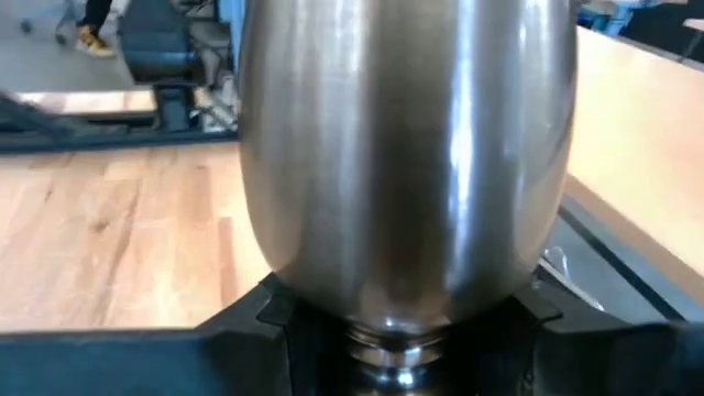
Operator: What's the distance to the point at 268,304 from the camera position in inches? Round it.
Robot: 3
Operator: Check whether the point at 35,164 lies at a greater depth than the point at 239,268. (Y/N)
Robot: Y
Operator: distance from camera to the point at 152,144 in inches? Round it.
Robot: 20
